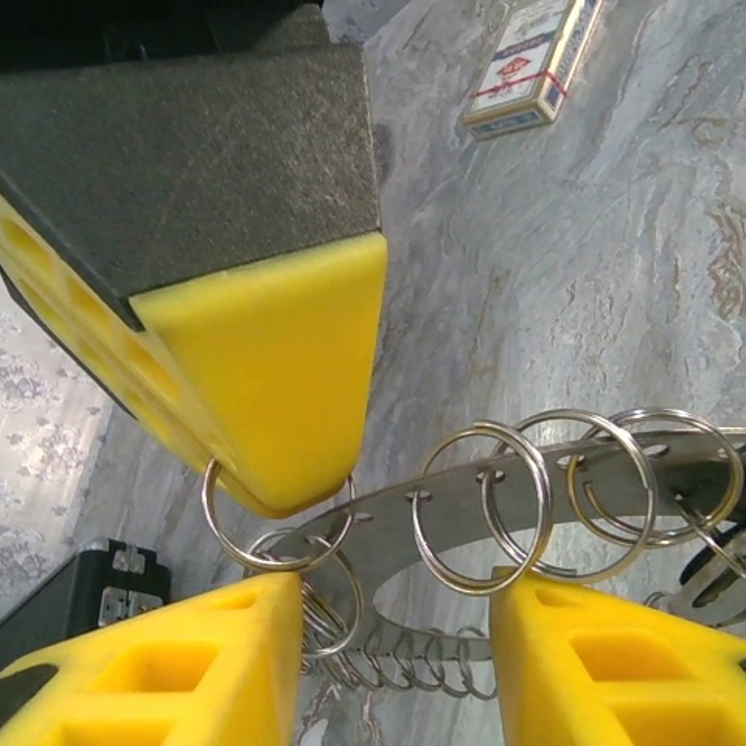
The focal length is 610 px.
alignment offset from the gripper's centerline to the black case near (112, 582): left 0.180m, then down 0.220m
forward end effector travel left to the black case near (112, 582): 0.226m
